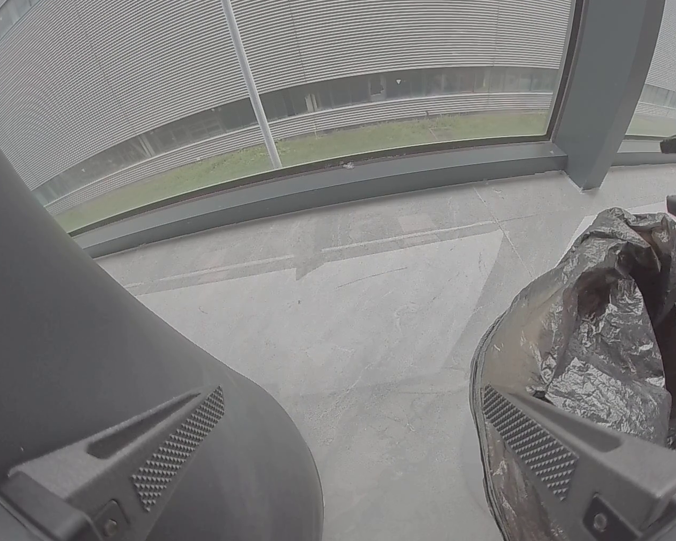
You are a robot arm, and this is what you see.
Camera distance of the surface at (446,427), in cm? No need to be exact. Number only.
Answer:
29
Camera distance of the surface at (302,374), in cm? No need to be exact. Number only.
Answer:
36
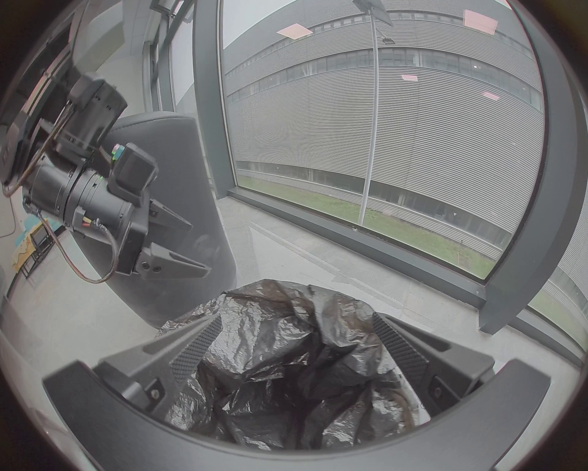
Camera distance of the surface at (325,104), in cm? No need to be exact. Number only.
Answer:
44
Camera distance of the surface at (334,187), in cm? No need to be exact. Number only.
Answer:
58
